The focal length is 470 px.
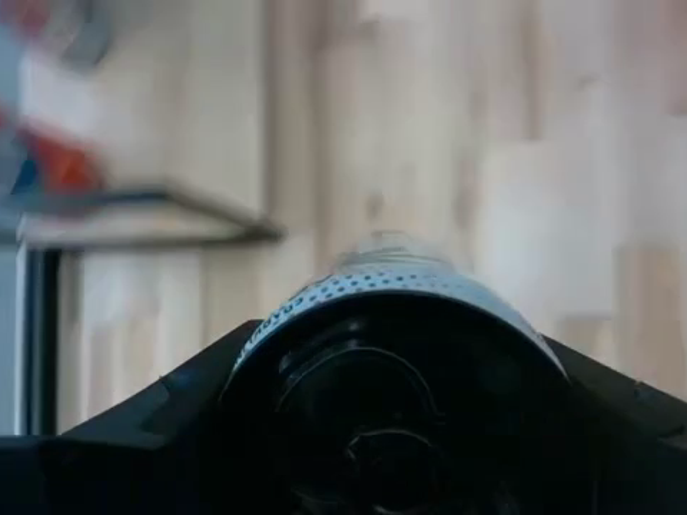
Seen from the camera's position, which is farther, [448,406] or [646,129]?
[646,129]

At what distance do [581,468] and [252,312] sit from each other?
0.317 m

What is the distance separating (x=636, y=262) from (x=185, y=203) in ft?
1.001

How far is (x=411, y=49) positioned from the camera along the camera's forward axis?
0.365 meters

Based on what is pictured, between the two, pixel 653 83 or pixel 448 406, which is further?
pixel 653 83

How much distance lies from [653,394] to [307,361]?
53 mm

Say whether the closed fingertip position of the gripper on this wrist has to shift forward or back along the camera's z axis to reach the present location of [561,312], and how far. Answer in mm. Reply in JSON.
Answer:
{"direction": "forward", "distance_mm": 225}

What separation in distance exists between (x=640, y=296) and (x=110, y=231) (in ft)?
1.269

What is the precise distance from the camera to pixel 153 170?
34.2cm

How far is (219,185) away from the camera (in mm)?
334

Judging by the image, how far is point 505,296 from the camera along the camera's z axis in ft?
1.119

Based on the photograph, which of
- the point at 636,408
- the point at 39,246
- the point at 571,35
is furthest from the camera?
the point at 39,246

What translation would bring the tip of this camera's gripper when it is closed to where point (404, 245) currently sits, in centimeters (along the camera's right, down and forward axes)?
(3.7, -2.9, 24.4)

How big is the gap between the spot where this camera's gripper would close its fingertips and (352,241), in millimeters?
254

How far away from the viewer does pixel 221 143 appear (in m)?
0.336

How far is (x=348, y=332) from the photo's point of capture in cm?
6.8

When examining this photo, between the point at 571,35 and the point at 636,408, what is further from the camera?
the point at 571,35

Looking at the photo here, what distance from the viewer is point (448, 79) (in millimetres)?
359

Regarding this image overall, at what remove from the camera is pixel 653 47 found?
33.7 centimetres

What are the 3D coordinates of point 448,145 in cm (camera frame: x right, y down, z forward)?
(8.0, -8.6, 35.5)

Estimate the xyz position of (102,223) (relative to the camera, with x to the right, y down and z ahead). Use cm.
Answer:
(-18.0, -2.5, 34.4)

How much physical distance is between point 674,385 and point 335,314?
35.0cm

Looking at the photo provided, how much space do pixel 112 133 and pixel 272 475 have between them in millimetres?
348

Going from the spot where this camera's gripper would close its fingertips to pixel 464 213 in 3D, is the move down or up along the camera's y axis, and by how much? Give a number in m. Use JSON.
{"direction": "up", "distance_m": 0.053}

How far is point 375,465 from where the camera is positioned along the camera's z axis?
2.62 inches

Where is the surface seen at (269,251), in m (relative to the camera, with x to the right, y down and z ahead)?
(-0.059, -0.005, 0.371)

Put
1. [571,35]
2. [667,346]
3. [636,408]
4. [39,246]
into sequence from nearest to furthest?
1. [636,408]
2. [667,346]
3. [571,35]
4. [39,246]
